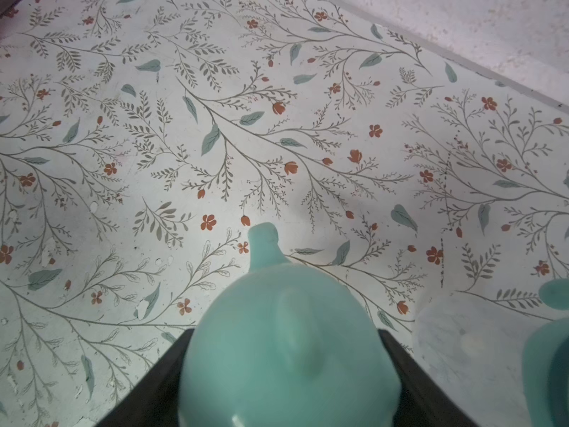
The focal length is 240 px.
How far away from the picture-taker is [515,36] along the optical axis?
0.907 ft

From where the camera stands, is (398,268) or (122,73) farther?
(122,73)

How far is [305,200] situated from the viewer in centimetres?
25.9

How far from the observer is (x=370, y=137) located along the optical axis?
27.7cm

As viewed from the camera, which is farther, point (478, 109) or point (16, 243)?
point (478, 109)

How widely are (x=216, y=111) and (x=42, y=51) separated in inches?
9.78

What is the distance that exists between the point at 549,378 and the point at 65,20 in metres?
0.567

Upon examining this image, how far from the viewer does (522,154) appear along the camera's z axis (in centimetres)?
27.1

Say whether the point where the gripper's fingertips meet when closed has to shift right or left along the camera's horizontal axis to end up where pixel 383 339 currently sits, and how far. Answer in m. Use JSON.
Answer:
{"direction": "right", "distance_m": 0.036}

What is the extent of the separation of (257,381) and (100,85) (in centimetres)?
37.6

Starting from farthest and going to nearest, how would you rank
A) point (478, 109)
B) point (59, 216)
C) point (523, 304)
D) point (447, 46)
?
1. point (447, 46)
2. point (478, 109)
3. point (59, 216)
4. point (523, 304)

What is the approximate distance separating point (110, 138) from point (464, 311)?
41.5 centimetres

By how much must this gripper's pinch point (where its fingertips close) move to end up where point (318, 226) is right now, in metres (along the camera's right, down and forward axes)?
(0.034, -0.036, 0.155)

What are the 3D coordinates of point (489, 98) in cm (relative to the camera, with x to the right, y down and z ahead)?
(25.4, -13.3, 29.0)

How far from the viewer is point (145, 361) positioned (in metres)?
0.222

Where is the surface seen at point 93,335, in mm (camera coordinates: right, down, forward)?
(-180, 107, 228)

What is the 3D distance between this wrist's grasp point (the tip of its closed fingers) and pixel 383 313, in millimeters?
169

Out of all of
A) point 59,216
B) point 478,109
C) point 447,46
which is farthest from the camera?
point 447,46

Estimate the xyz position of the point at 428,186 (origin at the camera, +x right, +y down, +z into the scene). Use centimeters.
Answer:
(15.9, -2.8, 26.2)

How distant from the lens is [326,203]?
10.15 inches

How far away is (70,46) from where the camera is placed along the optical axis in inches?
12.28

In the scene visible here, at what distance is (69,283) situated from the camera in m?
0.239

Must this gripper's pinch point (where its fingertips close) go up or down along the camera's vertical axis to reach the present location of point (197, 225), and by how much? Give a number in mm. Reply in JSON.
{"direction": "up", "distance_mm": 38}

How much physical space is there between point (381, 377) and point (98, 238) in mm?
286

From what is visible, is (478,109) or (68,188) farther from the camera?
(478,109)

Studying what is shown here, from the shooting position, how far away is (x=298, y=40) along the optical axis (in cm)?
31.2

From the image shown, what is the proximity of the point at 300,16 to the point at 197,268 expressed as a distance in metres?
0.332
